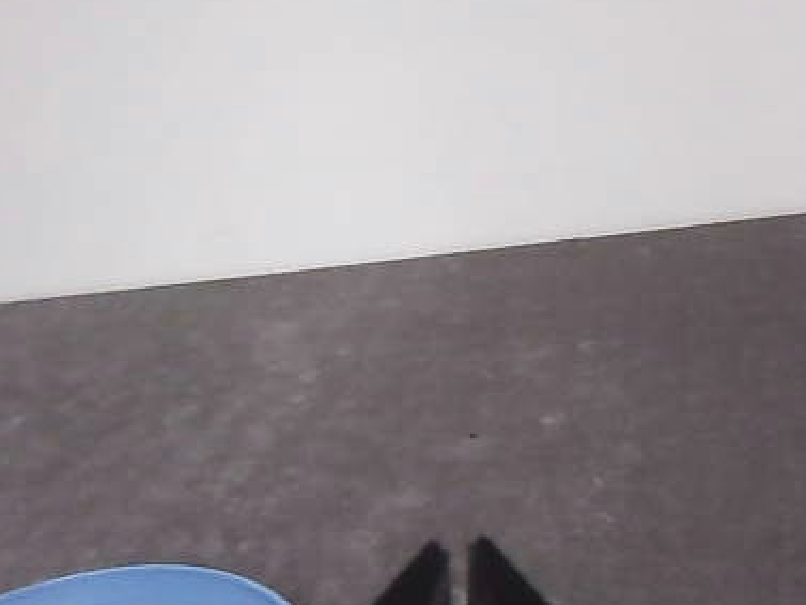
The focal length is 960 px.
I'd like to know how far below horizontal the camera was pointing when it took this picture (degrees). 21
